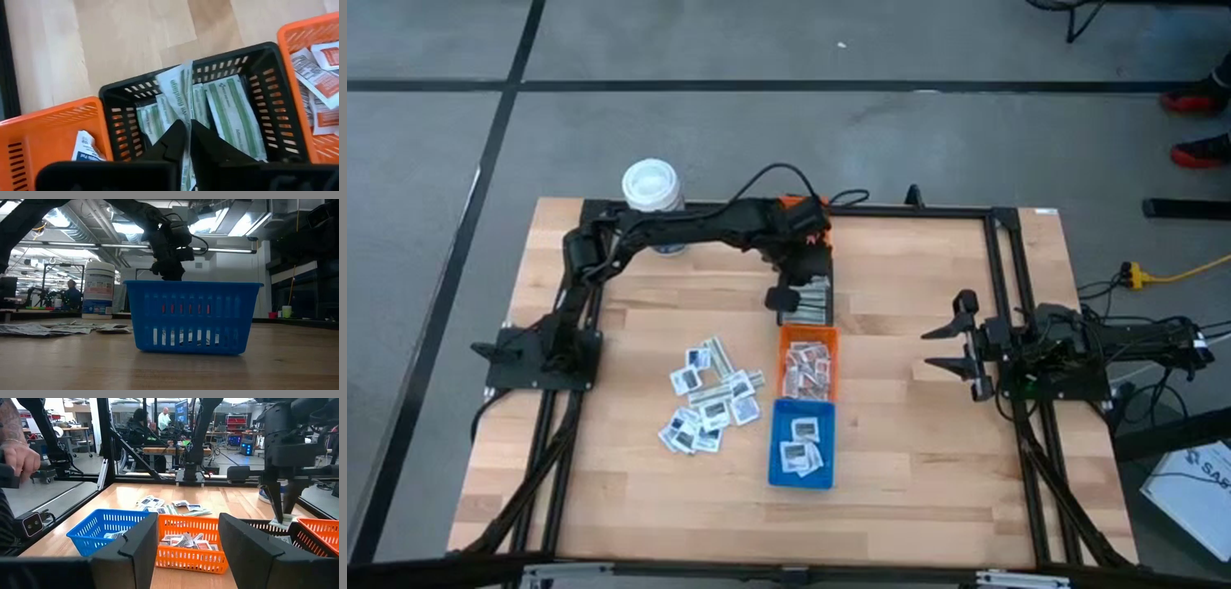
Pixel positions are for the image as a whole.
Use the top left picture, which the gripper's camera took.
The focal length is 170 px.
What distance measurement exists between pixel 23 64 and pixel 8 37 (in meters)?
0.044

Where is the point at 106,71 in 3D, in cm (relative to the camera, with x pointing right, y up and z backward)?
(-7.7, 3.1, -20.5)

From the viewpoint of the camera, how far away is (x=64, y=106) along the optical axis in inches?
5.75

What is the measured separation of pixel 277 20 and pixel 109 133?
0.207 m

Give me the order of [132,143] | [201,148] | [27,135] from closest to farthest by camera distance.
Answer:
[201,148]
[132,143]
[27,135]

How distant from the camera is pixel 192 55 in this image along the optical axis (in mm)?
194

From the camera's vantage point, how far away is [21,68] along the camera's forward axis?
218 mm

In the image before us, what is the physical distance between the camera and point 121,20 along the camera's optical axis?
0.208 metres

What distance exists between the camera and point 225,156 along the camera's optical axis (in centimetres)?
6.1

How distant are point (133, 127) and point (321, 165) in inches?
6.32

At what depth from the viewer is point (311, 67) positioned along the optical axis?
161 mm

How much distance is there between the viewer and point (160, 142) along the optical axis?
7.2 cm

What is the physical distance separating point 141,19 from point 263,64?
0.472ft

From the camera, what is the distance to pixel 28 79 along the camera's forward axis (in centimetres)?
21.6

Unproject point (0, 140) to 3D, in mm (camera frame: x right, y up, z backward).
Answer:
(-184, -47, -184)

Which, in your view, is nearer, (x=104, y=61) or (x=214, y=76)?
(x=214, y=76)

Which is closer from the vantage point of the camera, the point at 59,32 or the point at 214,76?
the point at 214,76

